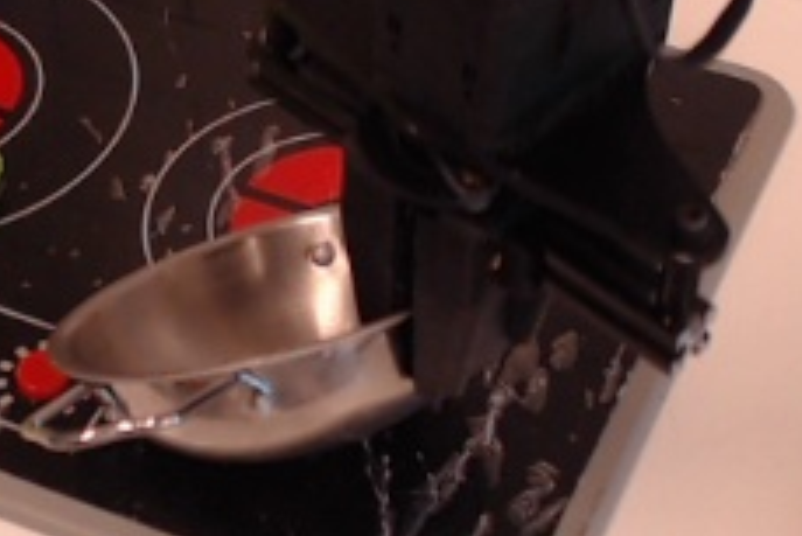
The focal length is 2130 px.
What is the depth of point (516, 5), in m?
0.332
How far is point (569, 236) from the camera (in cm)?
36.1
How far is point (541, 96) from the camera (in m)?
0.354
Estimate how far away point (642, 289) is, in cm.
35.3
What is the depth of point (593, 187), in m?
0.343
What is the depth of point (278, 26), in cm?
39.8
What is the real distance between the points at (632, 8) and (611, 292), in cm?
4.8
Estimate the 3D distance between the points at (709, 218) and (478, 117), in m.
0.041
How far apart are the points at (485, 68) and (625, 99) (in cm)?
2.9
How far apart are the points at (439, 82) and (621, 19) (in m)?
0.033
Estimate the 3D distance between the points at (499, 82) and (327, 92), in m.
0.060
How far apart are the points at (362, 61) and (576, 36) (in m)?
0.052
